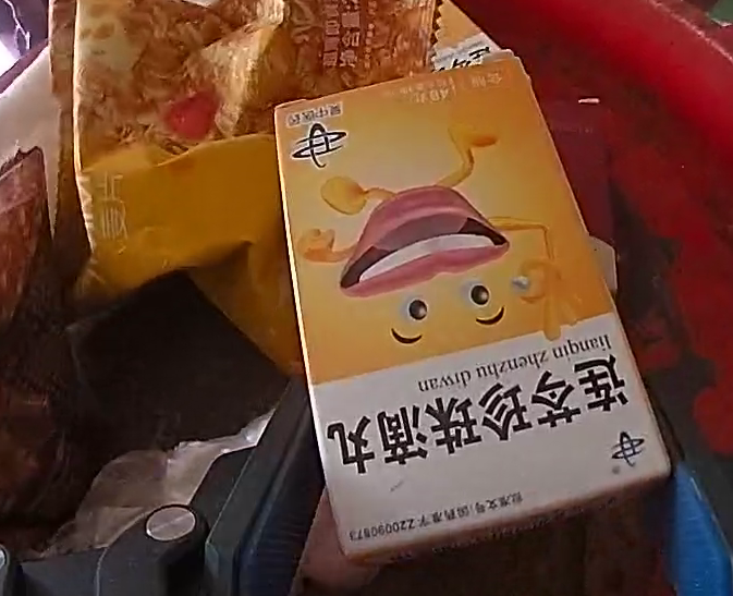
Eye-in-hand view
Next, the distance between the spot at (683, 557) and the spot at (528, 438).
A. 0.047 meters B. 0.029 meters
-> B. 0.029 meters
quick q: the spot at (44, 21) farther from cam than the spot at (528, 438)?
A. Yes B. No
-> A. Yes
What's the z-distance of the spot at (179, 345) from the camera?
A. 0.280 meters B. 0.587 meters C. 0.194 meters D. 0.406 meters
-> C. 0.194 meters
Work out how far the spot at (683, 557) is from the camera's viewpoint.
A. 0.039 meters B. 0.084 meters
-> B. 0.084 meters
